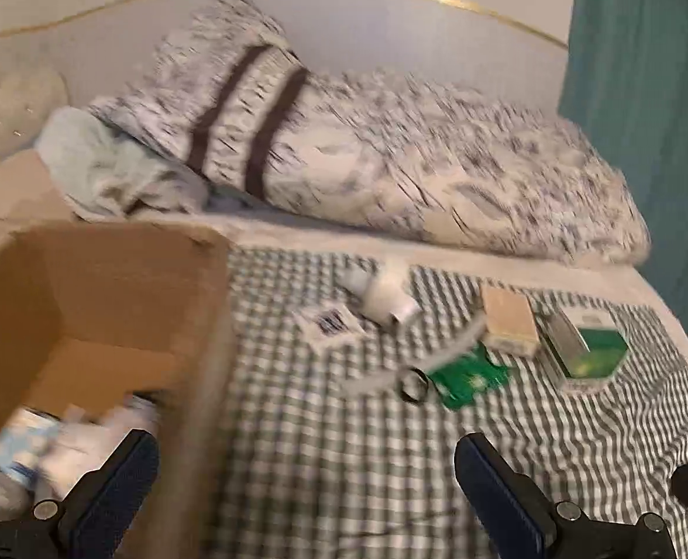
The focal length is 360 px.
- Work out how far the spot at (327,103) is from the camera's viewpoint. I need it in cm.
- The spot at (327,103) sits 51.7 cm from the camera.
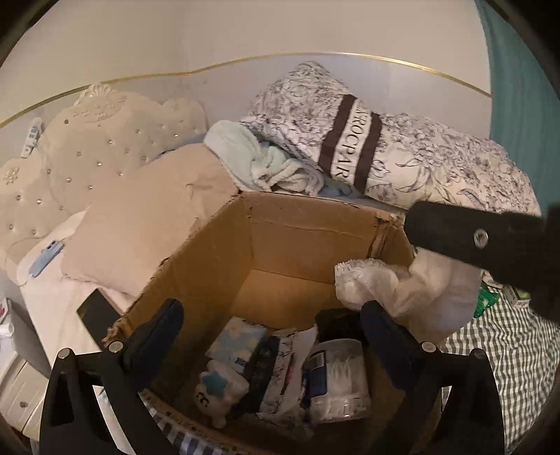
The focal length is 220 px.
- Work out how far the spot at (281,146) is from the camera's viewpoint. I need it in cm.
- The spot at (281,146) sits 56.1 cm from the camera.
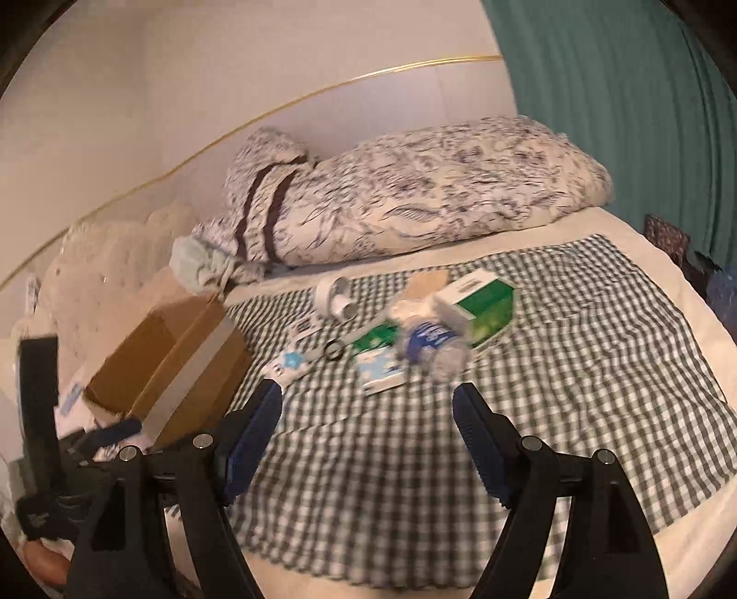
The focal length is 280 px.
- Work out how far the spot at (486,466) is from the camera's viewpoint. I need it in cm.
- The spot at (486,466) sits 7.6 cm from the camera.
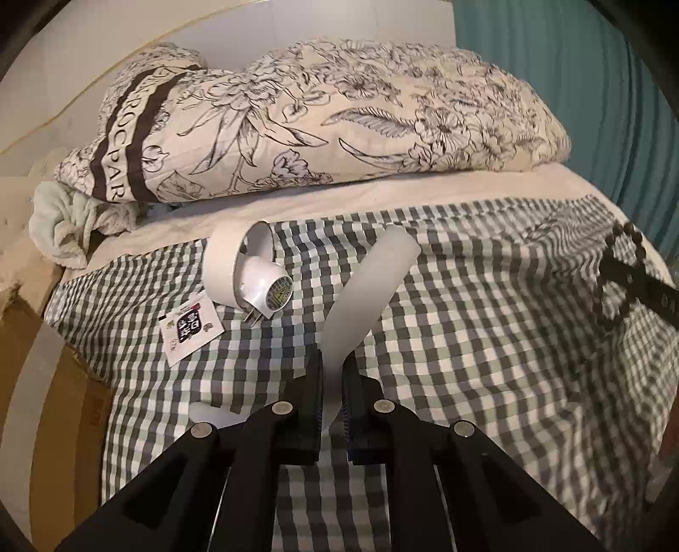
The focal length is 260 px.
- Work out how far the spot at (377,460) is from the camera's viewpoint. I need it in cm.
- The spot at (377,460) sits 6.6 cm from the camera.
